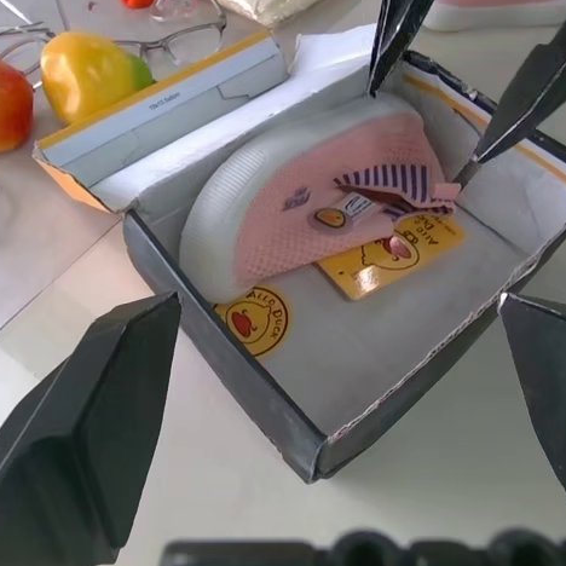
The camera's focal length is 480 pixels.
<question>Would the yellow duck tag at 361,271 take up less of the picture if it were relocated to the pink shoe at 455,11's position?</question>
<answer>Yes.</answer>
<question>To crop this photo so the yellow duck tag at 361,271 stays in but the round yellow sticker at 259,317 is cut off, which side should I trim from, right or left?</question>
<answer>Left.</answer>
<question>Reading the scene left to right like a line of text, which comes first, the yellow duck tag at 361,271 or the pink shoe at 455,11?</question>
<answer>The yellow duck tag.</answer>
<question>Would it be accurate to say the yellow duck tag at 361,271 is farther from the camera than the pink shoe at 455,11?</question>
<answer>No.</answer>
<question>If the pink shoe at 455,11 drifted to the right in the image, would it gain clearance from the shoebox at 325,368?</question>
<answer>Yes.</answer>
